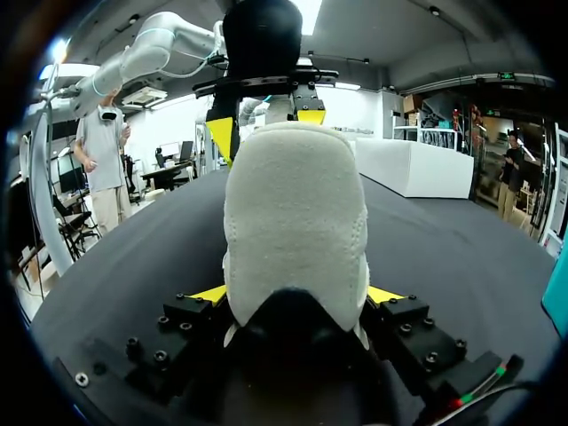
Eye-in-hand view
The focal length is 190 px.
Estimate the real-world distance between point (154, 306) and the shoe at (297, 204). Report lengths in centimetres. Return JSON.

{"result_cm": 16.1}

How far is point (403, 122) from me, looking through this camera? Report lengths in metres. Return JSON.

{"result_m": 3.929}

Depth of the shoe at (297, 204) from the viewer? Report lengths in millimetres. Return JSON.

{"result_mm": 68}

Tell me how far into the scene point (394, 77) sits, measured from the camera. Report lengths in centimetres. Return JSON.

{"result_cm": 332.9}

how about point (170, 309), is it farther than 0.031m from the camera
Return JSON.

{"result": true}

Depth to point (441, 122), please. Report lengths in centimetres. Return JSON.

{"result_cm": 225.7}

